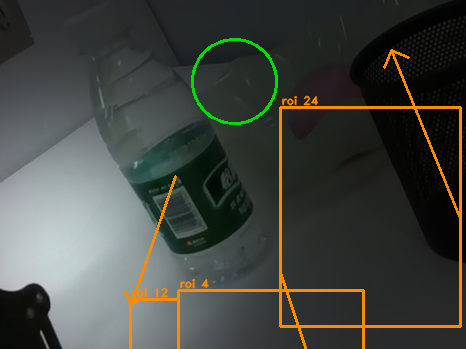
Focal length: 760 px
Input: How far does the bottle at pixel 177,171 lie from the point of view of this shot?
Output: 42.7 cm
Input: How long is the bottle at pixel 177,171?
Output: 17.8 cm
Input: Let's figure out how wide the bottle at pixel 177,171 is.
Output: 5.8 cm
